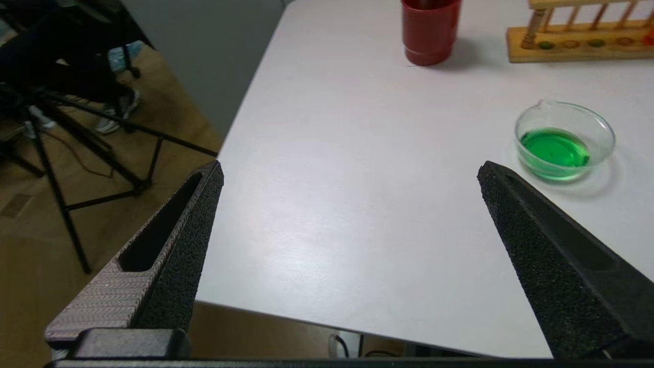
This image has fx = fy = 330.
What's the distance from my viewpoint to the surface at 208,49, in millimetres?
~863 mm
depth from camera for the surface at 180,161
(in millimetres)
~1596 mm
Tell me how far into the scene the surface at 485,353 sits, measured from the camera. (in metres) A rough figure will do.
~0.28 m
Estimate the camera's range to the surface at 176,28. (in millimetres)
~822 mm
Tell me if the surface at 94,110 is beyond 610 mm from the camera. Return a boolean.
true
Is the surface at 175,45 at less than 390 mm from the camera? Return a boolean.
false
